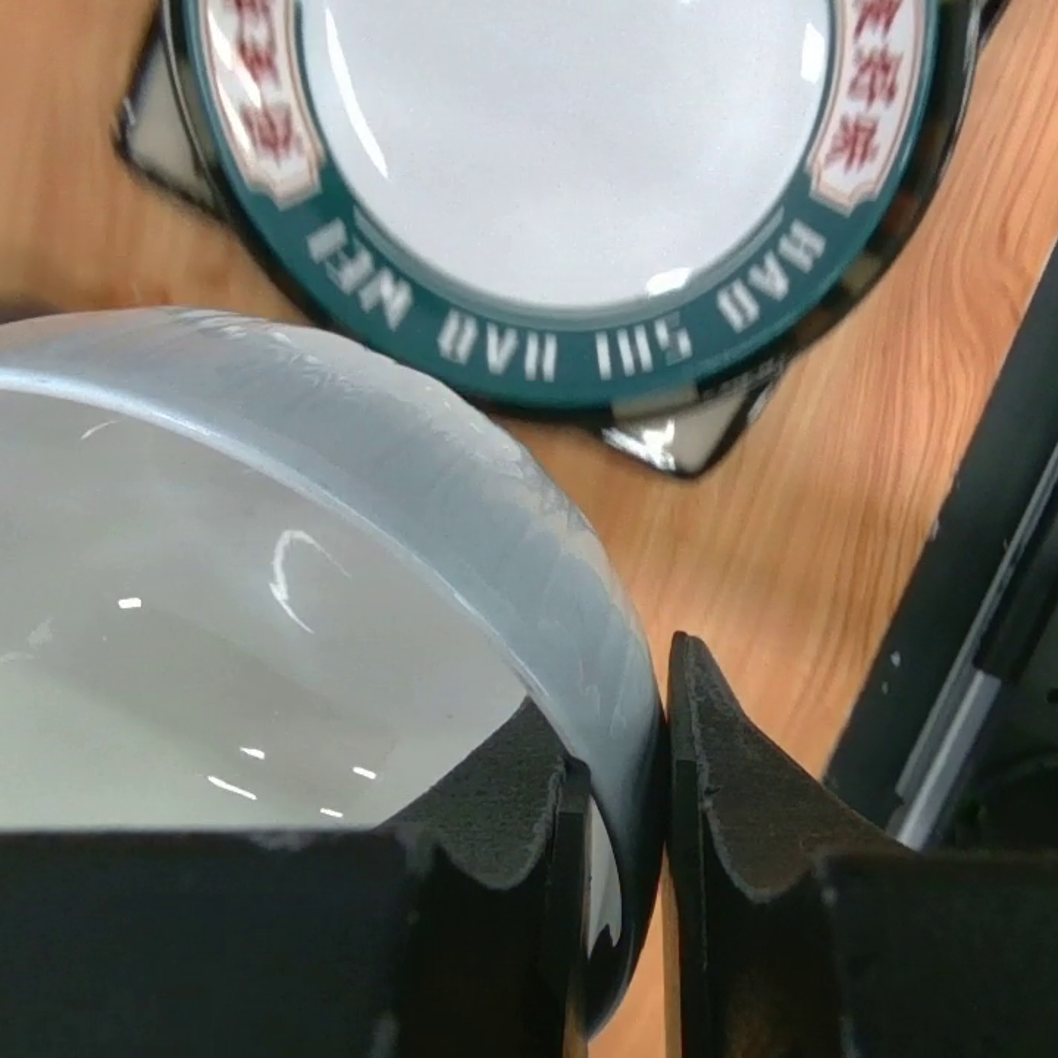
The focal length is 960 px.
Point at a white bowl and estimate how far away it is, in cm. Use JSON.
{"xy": [159, 578], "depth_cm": 15.4}
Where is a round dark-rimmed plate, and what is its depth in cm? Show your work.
Location: (315, 119)
Opposite edges: (231, 211), (922, 211)
Apparent span = 922 - 231 = 691 px
Real span: about 19.4 cm
Distance = focal length * real span / apparent span = 960 * 19.4 / 691 = 27.0 cm
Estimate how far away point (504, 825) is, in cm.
7.5
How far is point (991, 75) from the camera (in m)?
0.298
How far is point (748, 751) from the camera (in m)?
0.094
